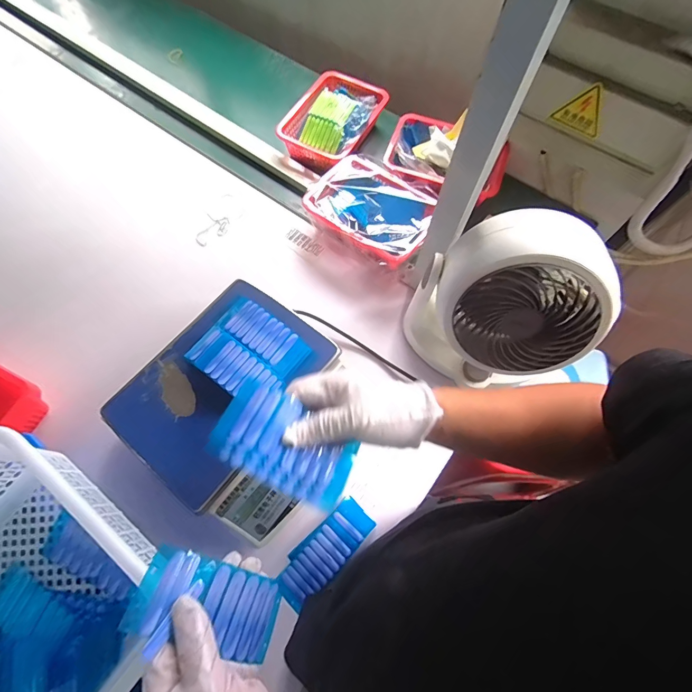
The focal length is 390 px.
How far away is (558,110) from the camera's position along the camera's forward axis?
621mm

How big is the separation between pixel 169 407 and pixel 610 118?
0.76 meters

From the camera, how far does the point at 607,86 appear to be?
558mm

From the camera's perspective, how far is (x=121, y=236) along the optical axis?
0.73 meters

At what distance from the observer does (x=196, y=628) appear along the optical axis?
0.26 meters

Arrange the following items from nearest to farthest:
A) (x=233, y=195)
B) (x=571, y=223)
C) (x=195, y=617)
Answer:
(x=195, y=617) < (x=571, y=223) < (x=233, y=195)

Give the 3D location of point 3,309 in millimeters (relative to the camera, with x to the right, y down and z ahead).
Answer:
(-579, -61, 668)

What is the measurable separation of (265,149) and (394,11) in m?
0.47

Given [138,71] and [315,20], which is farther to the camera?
[315,20]

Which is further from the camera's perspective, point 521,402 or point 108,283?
point 108,283

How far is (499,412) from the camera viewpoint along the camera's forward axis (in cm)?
34.5

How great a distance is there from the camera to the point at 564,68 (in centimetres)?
57.4

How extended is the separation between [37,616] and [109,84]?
102.6 centimetres

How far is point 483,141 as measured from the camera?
55.7 cm

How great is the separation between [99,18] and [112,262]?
102.2cm

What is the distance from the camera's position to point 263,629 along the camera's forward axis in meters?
0.30

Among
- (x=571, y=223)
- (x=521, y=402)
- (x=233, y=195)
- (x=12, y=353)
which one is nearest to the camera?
(x=521, y=402)

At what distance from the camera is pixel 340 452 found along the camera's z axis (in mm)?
332

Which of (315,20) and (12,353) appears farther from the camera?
(315,20)

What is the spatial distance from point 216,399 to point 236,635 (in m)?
0.29

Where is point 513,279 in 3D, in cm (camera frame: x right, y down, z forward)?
(18.7, -7.5, 44.0)

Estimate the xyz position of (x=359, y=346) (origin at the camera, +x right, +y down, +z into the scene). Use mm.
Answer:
(24, 0, 672)

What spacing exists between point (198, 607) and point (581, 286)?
1.522ft
